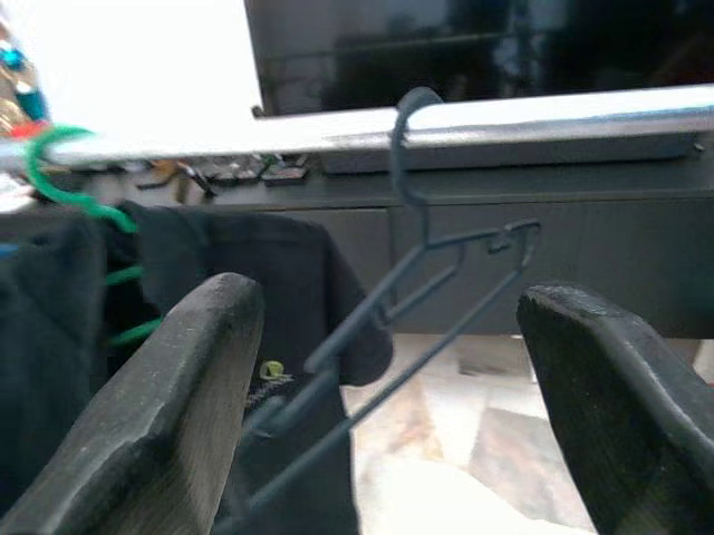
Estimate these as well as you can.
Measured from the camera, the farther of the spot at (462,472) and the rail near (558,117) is the spot at (462,472).
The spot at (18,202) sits 1093 millimetres from the camera.
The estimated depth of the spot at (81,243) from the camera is 298 millimetres.
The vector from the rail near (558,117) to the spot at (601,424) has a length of 209 millimetres.
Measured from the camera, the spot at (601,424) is 72 millimetres away.
